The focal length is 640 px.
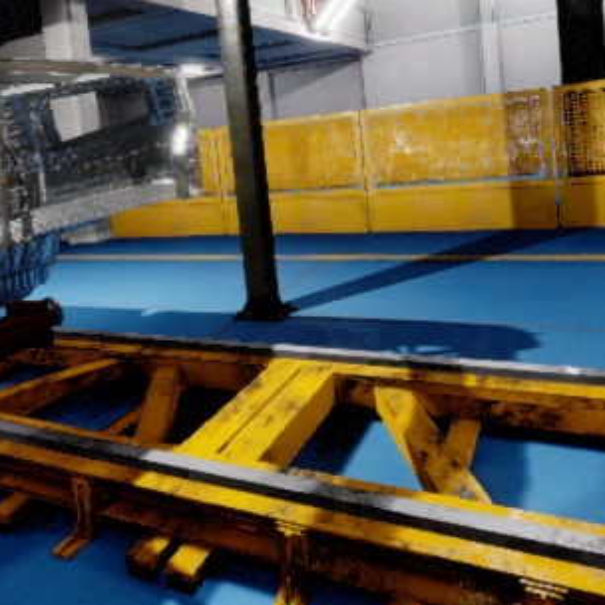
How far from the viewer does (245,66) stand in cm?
436

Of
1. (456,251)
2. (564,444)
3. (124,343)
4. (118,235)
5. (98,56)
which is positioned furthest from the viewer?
(98,56)

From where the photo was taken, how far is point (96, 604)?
2056 mm

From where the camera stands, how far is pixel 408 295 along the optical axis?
523 cm

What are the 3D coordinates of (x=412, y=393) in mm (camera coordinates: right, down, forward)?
(456, 369, 3073)

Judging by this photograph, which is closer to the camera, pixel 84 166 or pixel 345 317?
pixel 84 166

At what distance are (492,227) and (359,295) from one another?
9.83 feet

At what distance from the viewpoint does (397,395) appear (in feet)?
9.95

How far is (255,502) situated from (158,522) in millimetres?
400

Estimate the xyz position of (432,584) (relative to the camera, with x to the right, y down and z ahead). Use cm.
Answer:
(33, 75, 204)

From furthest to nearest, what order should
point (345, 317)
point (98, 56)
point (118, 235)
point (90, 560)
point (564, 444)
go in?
point (98, 56) > point (118, 235) > point (345, 317) > point (564, 444) > point (90, 560)

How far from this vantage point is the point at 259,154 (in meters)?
4.59

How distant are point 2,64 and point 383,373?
2.14m

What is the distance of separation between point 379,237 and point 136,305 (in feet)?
10.9

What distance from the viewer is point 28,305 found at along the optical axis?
12.3 ft

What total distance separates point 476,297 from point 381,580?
3.30m

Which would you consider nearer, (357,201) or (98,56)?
(357,201)

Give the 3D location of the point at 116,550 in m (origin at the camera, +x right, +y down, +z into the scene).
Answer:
(-0.66, 0.84, 2.30)

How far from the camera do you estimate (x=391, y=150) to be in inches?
308

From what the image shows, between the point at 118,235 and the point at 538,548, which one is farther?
the point at 118,235

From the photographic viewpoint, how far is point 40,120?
3.78 m

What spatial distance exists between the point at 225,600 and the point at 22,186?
5.05 feet

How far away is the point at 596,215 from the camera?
733cm
